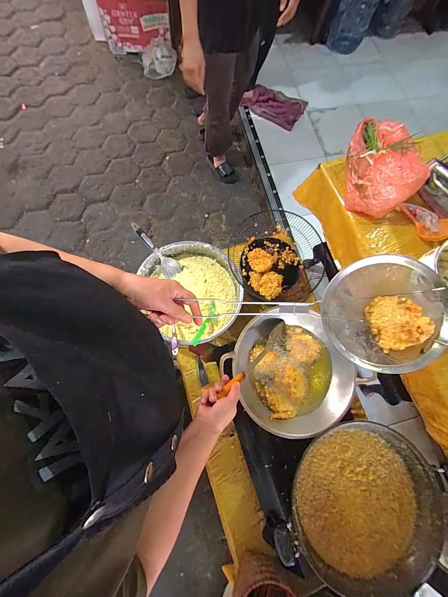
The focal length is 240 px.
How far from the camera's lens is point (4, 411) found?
0.483 feet

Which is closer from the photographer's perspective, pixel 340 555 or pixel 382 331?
pixel 382 331

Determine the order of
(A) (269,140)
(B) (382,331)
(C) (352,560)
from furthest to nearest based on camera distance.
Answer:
1. (A) (269,140)
2. (C) (352,560)
3. (B) (382,331)

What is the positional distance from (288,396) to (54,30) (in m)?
2.925

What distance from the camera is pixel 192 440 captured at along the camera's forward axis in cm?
42.4

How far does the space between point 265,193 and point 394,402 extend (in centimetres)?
130.4

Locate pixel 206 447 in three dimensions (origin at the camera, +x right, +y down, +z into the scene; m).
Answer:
(-0.031, 0.259, 0.425)

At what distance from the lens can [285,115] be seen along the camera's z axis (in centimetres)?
163.6

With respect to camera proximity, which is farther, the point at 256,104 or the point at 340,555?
the point at 256,104

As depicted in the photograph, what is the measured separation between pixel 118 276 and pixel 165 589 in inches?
54.06

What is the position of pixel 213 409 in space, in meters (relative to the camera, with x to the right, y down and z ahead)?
(-0.020, 0.221, 0.486)

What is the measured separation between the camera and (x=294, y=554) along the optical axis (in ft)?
1.942

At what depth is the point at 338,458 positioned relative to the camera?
70.4 cm

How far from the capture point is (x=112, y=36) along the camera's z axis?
1713mm

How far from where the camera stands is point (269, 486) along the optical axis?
746 millimetres

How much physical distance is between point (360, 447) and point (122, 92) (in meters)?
2.391

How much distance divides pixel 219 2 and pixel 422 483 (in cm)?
168.4

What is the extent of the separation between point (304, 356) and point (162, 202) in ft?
4.003

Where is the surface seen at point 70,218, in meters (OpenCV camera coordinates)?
(-0.908, -0.476, 1.446)

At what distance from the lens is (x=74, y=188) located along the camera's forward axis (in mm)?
1499

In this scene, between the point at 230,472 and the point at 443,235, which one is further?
the point at 230,472

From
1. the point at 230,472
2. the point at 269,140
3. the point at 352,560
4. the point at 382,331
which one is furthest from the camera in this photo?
the point at 269,140

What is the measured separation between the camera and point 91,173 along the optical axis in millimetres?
1519
